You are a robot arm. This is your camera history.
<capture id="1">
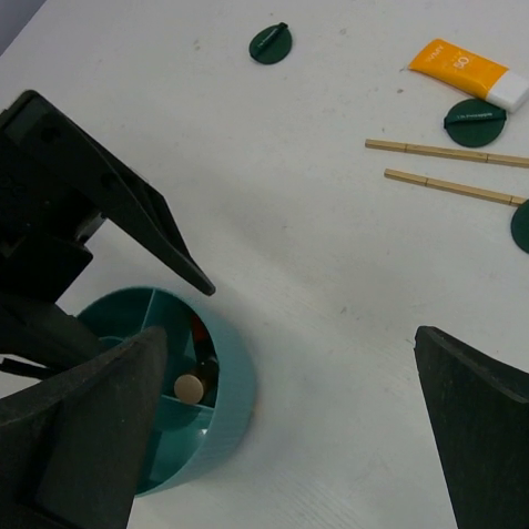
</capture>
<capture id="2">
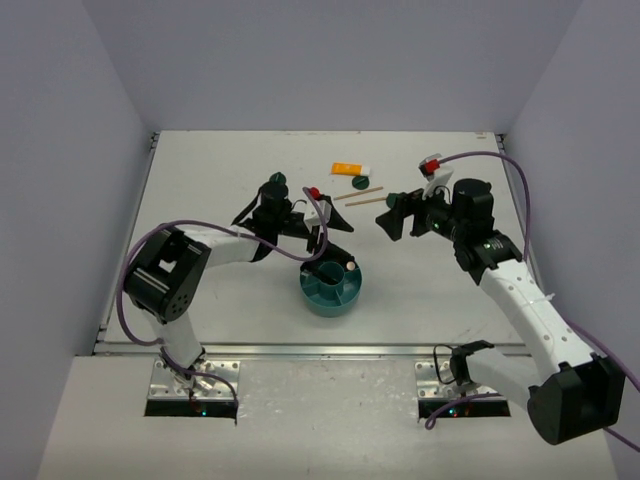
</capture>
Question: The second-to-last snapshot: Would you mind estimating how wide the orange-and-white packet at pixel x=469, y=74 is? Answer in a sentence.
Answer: My estimate is 36 mm.

